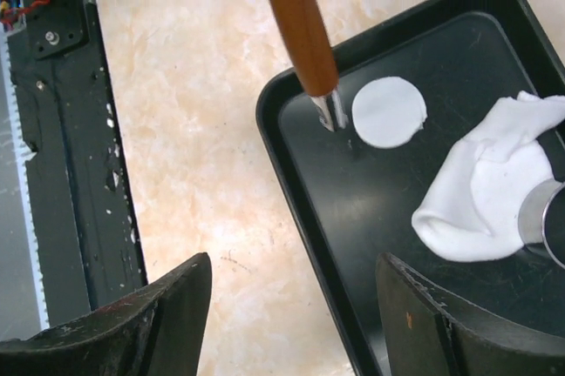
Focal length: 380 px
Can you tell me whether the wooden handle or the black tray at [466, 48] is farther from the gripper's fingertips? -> the black tray
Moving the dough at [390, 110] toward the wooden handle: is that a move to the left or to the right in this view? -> left
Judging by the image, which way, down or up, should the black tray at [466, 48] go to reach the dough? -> down
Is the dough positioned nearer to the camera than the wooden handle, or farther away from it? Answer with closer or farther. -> farther
